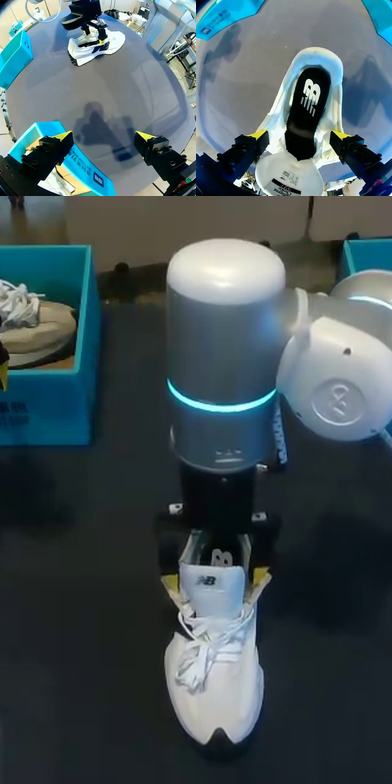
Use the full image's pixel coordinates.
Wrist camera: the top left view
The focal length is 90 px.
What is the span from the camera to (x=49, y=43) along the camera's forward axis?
1.299ft

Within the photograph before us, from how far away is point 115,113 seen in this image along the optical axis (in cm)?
31.4

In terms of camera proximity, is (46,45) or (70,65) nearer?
(70,65)

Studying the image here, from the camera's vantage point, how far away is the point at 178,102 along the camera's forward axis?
1.051 ft

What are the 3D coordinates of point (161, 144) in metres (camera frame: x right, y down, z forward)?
(0.059, 0.044, 0.056)

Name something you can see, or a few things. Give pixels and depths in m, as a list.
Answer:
- white shoe (95, 42): 0.323 m

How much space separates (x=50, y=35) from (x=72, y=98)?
507 mm

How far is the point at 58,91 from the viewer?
33.1cm

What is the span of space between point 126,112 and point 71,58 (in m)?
0.325

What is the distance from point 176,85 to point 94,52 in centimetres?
47.9

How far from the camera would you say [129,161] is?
10.70 inches

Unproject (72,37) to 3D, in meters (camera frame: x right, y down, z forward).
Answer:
(-0.157, -0.358, 0.400)

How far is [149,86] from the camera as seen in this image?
33.6 centimetres

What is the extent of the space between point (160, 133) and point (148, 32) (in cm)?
86.1

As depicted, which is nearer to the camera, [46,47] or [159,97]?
[159,97]

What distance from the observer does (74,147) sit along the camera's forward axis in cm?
26.6

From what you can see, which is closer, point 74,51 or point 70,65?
point 74,51

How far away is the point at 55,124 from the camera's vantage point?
26.5 cm
